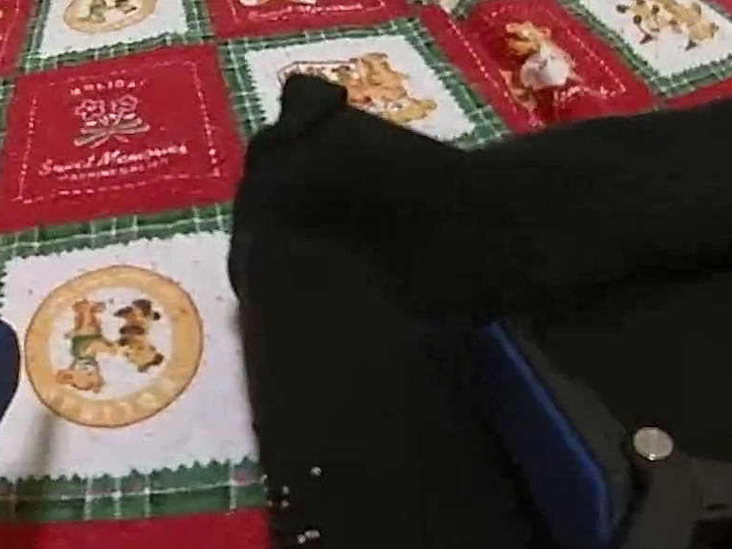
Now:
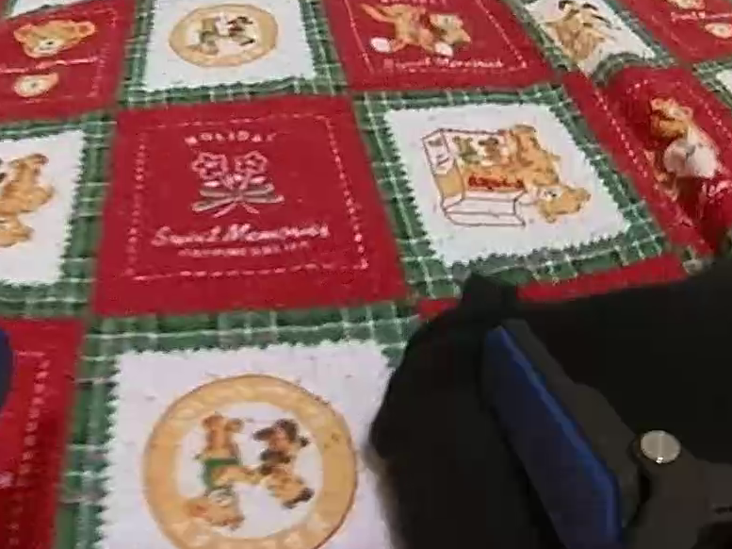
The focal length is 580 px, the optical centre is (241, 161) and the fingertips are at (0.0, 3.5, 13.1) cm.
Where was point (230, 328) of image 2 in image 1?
[98, 231]
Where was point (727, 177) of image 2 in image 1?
[580, 84]
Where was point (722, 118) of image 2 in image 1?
[581, 35]
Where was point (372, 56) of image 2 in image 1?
[239, 9]
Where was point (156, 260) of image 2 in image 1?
[41, 186]
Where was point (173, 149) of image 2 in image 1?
[60, 100]
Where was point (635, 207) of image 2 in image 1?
[481, 111]
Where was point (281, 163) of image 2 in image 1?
[150, 101]
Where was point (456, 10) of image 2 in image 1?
out of view
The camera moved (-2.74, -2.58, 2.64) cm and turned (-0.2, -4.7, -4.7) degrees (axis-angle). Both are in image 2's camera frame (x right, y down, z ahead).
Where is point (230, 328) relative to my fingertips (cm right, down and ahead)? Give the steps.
Same point in image 1: (98, 231)
Lens distortion: small
Corrected for the turn = (98, 231) rotated by (0.2, 4.7, 4.7) degrees = (143, 218)
Shift in y = 218 - 328 = -110 px
Pixels from centre = 218 - 161 = 57 px
Depth = (focal length * move down - pixels from centre * move ahead) / shift = (580 * (-2.58) - 57 * 2.64) / (-110) = (-1496.4 - 150.48) / (-110) = -1646.88 / (-110) = 15.0 cm
Right of the camera = (x - centre x) * depth / focal length = (230 - 241) * 15.0 / 580 = -0.3 cm
Down from the camera = (y - centre y) * depth / focal length = (328 - 161) * 15.0 / 580 = 4.3 cm
Offset = (right, down, depth) - fingertips = (-0.3, 4.3, 15.0) - (0.0, 3.5, 13.1) = (-0.3, 0.8, 1.9) cm
Would the fingertips close on that exact spot? no
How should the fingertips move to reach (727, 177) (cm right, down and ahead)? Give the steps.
Same point in image 1: (580, 84)
Lens distortion: too large to triangulate
Estimated depth: about 15.1 cm
Right of the camera: about 17.2 cm
Down from the camera: about 0.6 cm
Offset = (right, down, depth) - fingertips = (17.2, 0.6, 15.1) - (0.0, 3.5, 13.1) = (17.2, -2.9, 2.0) cm
Would the fingertips close on that exact spot? no
